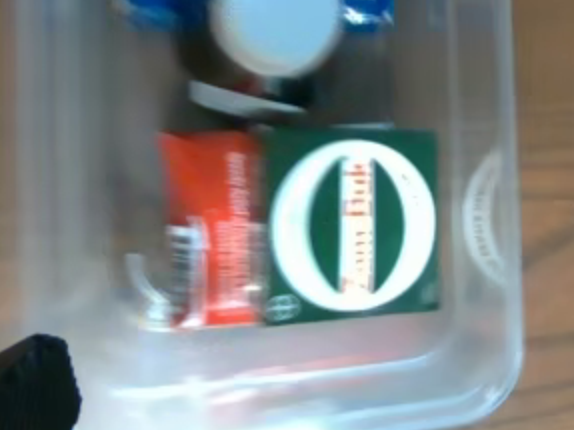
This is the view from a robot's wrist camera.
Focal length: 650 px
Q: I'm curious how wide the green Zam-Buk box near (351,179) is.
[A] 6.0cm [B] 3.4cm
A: [A] 6.0cm
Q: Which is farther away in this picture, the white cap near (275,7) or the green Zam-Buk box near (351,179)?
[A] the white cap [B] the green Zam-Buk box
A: [B] the green Zam-Buk box
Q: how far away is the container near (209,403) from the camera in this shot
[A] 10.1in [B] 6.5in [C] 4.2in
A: [A] 10.1in
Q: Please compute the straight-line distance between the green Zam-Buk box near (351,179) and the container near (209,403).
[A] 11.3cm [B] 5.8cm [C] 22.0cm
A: [A] 11.3cm
